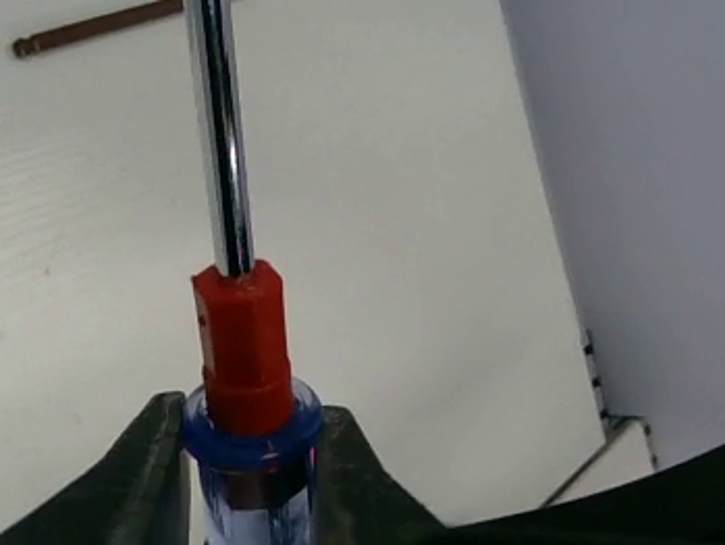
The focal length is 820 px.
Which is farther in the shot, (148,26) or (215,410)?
(148,26)

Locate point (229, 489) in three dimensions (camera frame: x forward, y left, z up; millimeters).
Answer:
(128, 22, -35)

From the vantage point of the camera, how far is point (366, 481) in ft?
0.33

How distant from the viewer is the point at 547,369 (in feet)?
2.03

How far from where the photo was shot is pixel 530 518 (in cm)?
16.9

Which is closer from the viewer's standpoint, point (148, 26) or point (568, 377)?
point (148, 26)

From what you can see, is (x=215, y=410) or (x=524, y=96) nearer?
(x=215, y=410)

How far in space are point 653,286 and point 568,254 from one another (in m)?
0.07

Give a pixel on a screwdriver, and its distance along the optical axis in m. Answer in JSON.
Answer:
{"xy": [248, 481], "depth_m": 0.127}

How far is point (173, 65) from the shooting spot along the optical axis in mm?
405

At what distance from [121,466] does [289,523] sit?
0.04 metres

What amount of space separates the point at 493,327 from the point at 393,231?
11.6 centimetres

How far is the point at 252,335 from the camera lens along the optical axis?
12.0 centimetres

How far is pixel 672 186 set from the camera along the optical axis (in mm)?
624

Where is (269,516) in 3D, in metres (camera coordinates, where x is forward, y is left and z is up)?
(0.131, 0.015, -0.040)

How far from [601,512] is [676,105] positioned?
19.73 inches

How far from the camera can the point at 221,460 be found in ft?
0.41

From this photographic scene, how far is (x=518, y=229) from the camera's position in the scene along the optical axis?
0.60 meters
